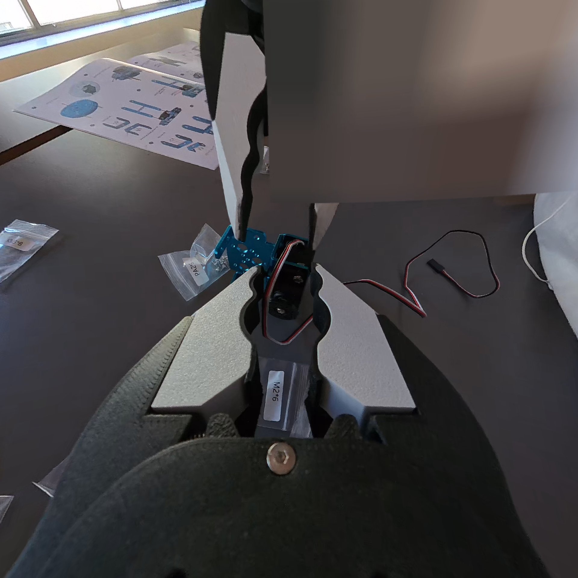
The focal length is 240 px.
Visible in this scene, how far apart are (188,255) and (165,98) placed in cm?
30.5

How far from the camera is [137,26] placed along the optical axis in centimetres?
294.7

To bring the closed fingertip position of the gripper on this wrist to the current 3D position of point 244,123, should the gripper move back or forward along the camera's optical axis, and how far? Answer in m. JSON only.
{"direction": "back", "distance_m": 0.024}

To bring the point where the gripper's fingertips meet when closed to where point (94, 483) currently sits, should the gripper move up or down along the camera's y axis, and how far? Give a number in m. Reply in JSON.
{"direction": "down", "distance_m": 0.055}

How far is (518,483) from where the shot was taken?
0.14 m

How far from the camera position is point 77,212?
0.23 m

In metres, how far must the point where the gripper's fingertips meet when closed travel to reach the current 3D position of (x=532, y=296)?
0.24

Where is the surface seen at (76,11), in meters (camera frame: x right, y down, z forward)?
(-2.350, -3.070, 2.687)

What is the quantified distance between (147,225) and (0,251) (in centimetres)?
10.8

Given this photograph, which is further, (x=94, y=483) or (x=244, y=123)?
(x=244, y=123)

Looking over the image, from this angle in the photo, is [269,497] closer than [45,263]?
Yes

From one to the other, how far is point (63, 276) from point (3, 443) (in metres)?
0.11

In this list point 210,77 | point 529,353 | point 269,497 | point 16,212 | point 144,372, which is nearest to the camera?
point 269,497

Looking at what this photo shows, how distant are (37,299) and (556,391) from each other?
38.0 centimetres

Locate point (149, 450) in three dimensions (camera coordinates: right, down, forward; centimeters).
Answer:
(-3.2, 3.7, 5.5)

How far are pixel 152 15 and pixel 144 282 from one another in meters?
5.00

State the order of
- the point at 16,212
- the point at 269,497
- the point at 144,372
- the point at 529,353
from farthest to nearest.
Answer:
the point at 16,212, the point at 529,353, the point at 144,372, the point at 269,497

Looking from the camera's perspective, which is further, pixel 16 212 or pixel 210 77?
pixel 16 212

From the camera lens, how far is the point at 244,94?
126 mm

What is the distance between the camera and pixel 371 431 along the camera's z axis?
0.205ft

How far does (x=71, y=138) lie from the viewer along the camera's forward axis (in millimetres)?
291

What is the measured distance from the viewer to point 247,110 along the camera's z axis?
5.01 inches

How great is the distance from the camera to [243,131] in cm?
13.0

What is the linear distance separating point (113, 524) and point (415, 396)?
0.07 metres

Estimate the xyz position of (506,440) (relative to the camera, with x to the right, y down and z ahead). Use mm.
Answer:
(138, 96, 154)

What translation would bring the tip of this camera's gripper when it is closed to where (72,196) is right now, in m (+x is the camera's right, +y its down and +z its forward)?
(-0.210, -0.076, 0.084)

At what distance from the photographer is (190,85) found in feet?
1.21
